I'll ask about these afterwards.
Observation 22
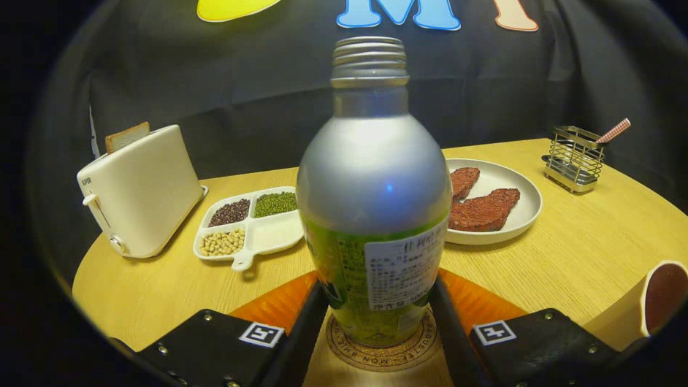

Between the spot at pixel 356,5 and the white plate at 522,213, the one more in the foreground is the white plate at 522,213.
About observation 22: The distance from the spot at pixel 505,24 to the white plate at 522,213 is 687 mm.
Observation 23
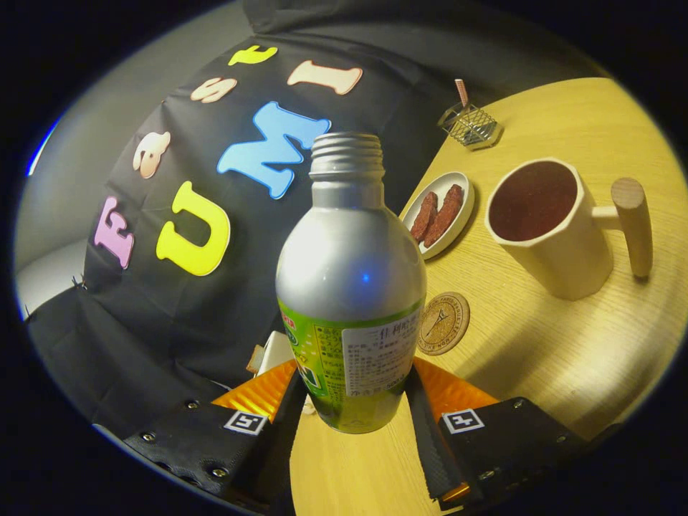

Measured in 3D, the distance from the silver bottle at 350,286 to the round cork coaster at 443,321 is 248 mm.
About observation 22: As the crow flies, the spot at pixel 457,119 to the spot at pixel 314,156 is 598 mm.
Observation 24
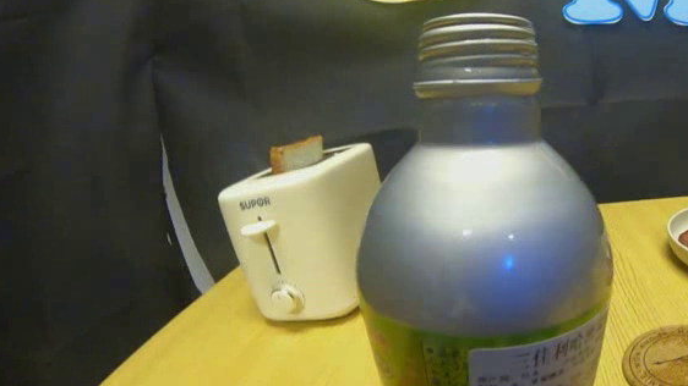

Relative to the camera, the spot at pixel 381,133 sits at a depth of 696 mm.
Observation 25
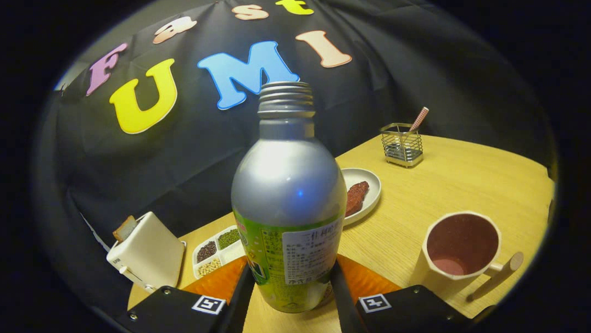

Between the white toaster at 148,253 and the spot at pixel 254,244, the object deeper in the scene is the white toaster at 148,253.
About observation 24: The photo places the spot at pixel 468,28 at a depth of 76 mm.
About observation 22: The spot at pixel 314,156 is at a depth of 81 mm.
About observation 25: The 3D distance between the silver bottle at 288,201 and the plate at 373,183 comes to 335 mm.
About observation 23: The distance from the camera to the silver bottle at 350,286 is 73 mm.
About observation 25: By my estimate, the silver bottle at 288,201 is 71 mm from the camera.
